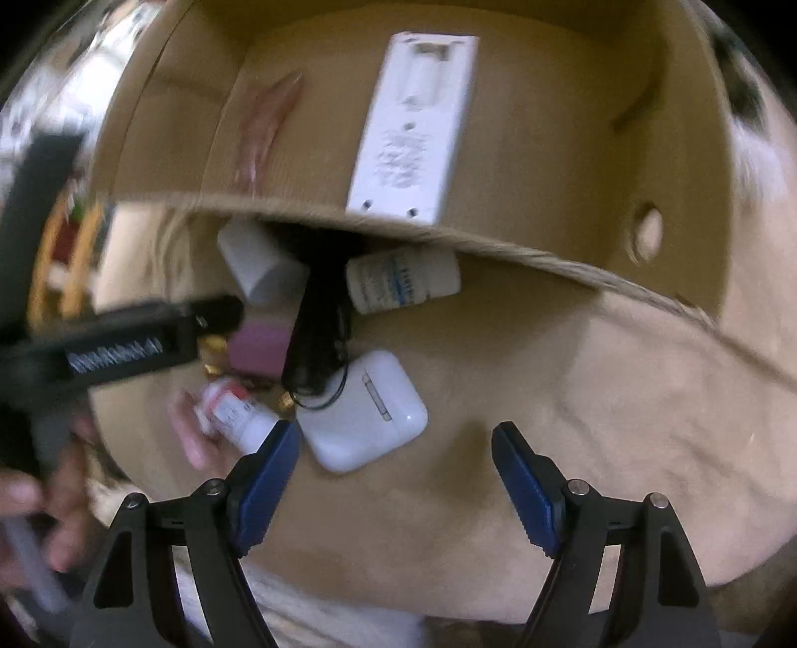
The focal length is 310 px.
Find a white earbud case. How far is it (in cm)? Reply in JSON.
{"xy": [363, 410], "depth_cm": 12.4}
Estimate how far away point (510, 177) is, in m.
0.13
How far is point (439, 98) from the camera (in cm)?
11.2
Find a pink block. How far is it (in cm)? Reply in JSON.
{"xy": [259, 349], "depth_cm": 12.7}
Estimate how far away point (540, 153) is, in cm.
12.1
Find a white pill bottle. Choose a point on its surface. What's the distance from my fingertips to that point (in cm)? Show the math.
Where the fingertips would meet: at (399, 430), depth ≈ 12.9 cm
White pill bottle: at (403, 278), depth ≈ 12.6 cm
Ahead = object depth - fingertip depth = 12.6 - 12.9 = -0.3 cm
Right of the fingertips ≈ 0.2 cm
Down from the fingertips ≈ -6.4 cm
Total distance = √(ahead² + right² + down²) = √((-0.3)² + 0.2² + (-6.4)²) = 6.4 cm
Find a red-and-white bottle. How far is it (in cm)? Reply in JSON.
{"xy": [239, 408], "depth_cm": 12.9}
